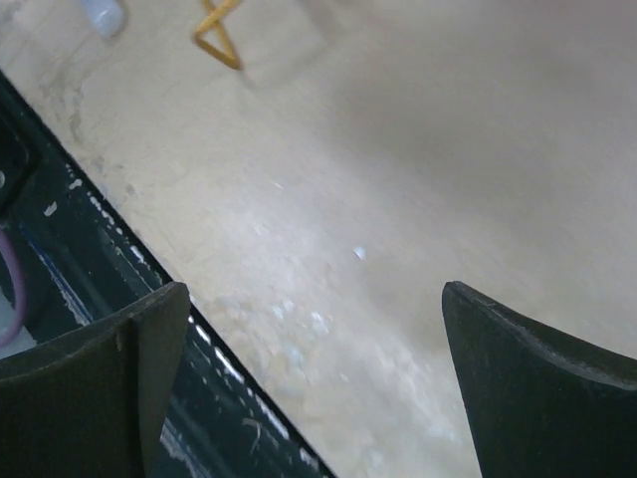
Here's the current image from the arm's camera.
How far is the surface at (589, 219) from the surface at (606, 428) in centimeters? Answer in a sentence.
The distance is about 15.0 centimetres.
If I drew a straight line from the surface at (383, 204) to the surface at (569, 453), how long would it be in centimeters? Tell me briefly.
Around 15.9 centimetres, point to point.
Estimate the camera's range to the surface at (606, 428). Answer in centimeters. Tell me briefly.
Maybe 6.5 centimetres.
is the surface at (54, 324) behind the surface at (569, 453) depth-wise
Yes.
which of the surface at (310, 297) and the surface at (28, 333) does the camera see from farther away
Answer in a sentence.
The surface at (28, 333) is the farther one.
